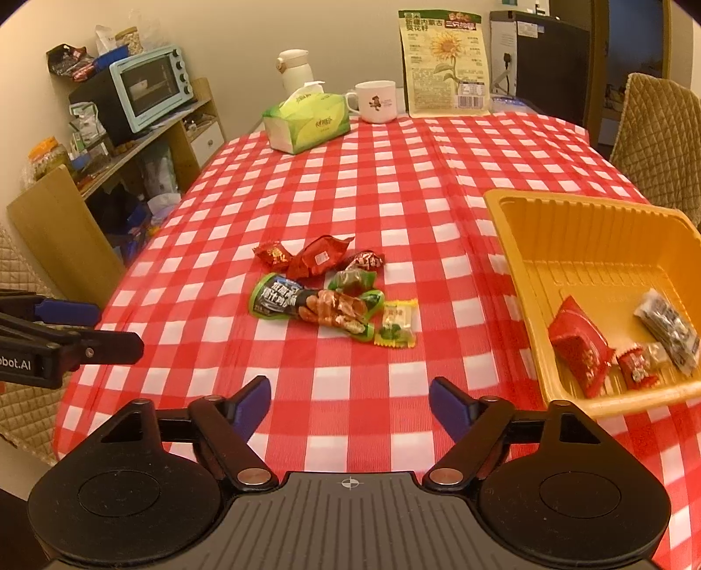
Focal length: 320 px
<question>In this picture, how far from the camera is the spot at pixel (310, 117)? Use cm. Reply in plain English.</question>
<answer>The z-distance from the camera to the spot at pixel (310, 117) is 51.4 centimeters.</answer>
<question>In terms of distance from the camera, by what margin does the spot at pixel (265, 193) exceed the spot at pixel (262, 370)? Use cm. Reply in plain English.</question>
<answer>In this image, the spot at pixel (265, 193) is behind the spot at pixel (262, 370) by roughly 20.5 centimeters.</answer>
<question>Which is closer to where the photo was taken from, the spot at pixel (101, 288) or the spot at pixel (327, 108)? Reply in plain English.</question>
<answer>Of the spot at pixel (101, 288) and the spot at pixel (327, 108), the camera is closer to the spot at pixel (327, 108).</answer>
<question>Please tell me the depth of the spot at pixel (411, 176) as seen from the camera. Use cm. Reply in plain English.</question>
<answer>The spot at pixel (411, 176) has a depth from the camera of 43.0 centimeters.</answer>
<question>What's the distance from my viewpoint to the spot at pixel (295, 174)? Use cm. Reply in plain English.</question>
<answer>The spot at pixel (295, 174) has a depth from the camera of 48.3 centimeters.</answer>
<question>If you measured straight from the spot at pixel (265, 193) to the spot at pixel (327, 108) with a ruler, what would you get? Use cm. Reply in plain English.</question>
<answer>The estimated distance from the spot at pixel (327, 108) to the spot at pixel (265, 193) is 22.2 centimeters.</answer>
